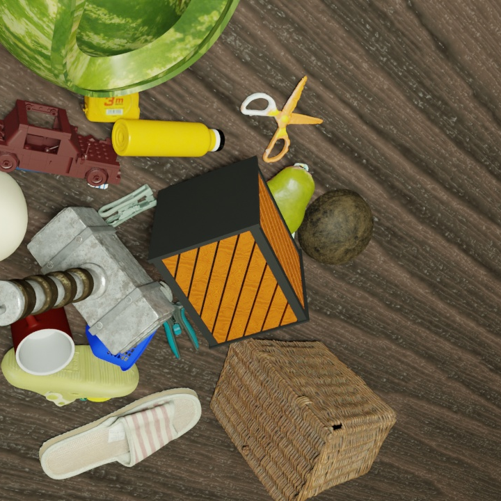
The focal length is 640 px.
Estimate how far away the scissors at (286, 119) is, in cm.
85.4
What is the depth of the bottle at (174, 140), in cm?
78.4
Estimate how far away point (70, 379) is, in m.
0.85
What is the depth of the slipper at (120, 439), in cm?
100.5
